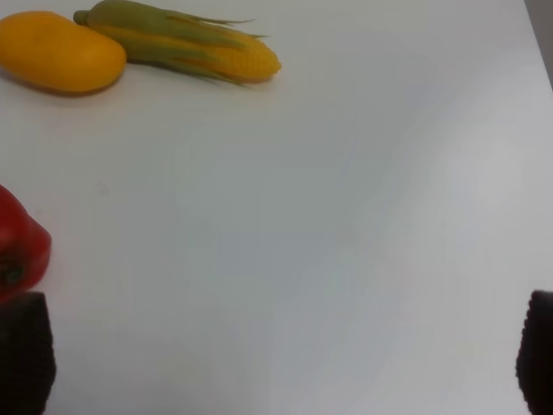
Operator: Exercise: find the lateral displacement from the fingertips to the glossy red bell pepper at (13, 244). (in mm) Use a full sentence.
Robot: For the fingers to line up with the glossy red bell pepper at (13, 244), the hand should shift 156 millimeters to the left.
Operator: How far forward must the end effector still travel before its fingertips come level with the glossy red bell pepper at (13, 244) in mm? Use a full sentence.
Robot: The glossy red bell pepper at (13, 244) lies ahead of the gripper tips, along the gripper axis, by 214 millimeters.
